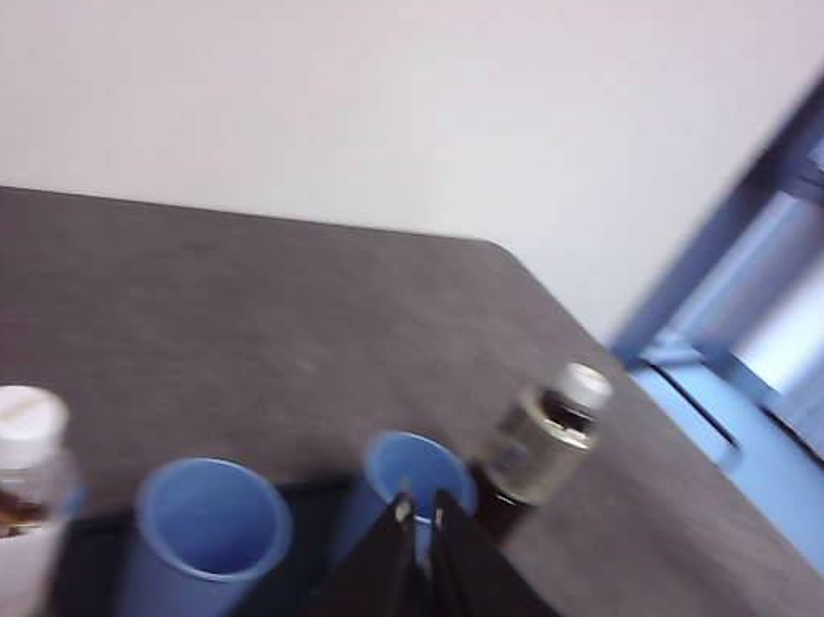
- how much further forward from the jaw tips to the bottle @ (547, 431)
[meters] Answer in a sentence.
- Along where the gripper points, the separation between its tips and the bottle @ (547, 431) is 0.381 m.
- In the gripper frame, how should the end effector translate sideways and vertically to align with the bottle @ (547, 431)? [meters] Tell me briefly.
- Move 0.092 m to the right and 0.184 m down.
